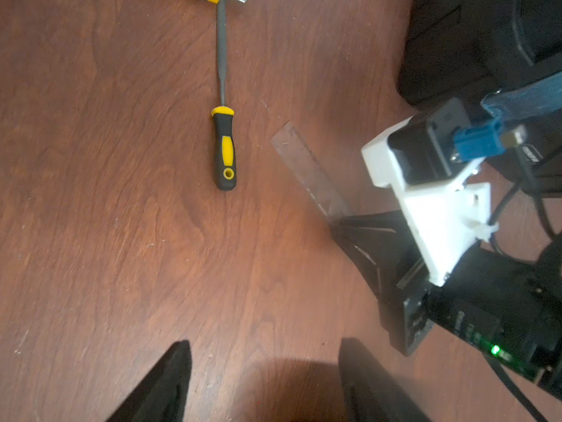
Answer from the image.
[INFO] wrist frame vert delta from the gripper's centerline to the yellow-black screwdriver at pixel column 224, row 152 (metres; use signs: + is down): -0.035
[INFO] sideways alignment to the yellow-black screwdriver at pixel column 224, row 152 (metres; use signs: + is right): -0.034
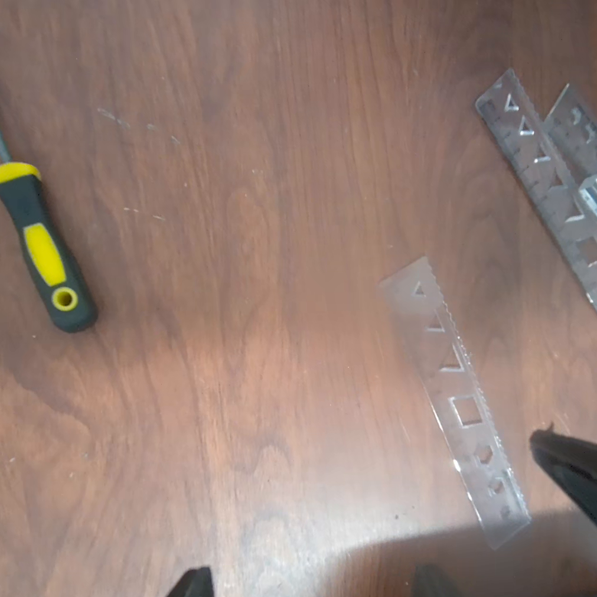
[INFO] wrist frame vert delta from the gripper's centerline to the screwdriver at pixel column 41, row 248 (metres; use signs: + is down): -0.052
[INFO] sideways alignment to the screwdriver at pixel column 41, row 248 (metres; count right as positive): -0.105
